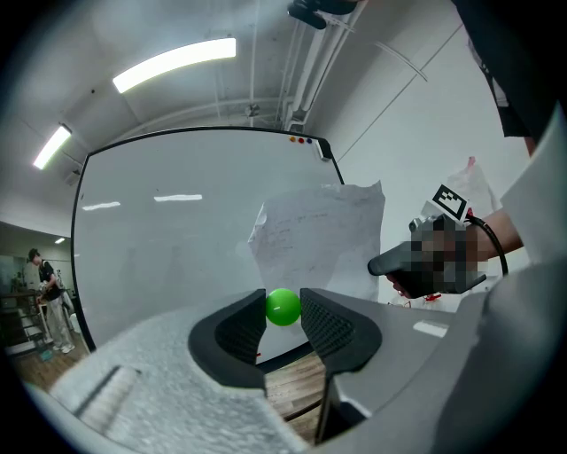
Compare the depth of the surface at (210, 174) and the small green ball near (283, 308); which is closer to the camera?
That's the small green ball near (283, 308).
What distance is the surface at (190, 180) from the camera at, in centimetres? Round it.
Somewhere near 38 centimetres.
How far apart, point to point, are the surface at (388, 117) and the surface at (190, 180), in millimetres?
roughly 1680 millimetres
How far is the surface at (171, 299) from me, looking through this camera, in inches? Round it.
I'd estimate 11 inches.
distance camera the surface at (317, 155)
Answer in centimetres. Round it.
About 64 centimetres.
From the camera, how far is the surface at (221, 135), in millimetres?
About 464 millimetres from the camera.
